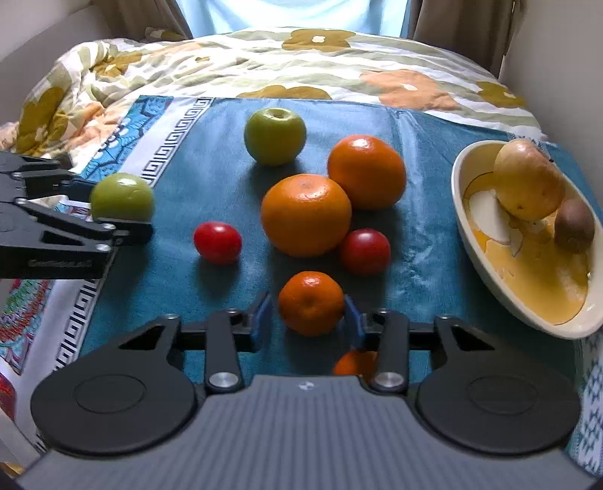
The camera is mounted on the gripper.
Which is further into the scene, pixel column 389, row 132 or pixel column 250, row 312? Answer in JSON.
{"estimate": "pixel column 389, row 132"}

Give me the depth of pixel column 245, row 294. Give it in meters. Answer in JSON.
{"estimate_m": 0.177}

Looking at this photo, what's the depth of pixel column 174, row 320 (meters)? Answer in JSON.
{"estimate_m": 0.086}

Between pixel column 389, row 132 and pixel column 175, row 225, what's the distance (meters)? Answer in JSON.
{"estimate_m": 0.226}

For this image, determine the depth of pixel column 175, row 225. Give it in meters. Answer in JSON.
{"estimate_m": 0.210}

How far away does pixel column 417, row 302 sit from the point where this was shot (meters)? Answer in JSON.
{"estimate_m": 0.169}

